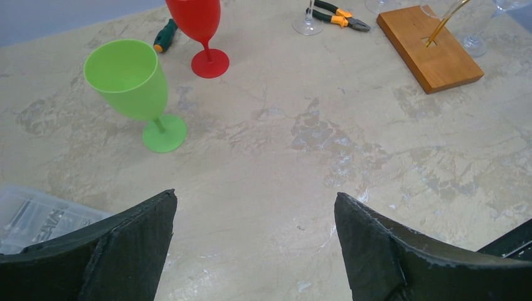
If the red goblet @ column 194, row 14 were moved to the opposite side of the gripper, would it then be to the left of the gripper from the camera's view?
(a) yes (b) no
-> (b)
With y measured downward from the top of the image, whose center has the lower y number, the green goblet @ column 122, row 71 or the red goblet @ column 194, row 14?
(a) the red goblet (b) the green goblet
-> (a)
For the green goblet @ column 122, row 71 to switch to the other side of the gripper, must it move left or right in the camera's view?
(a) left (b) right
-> (b)
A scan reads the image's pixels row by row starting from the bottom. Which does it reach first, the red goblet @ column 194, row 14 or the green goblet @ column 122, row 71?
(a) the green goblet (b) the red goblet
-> (a)
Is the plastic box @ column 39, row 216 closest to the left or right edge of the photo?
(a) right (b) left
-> (b)
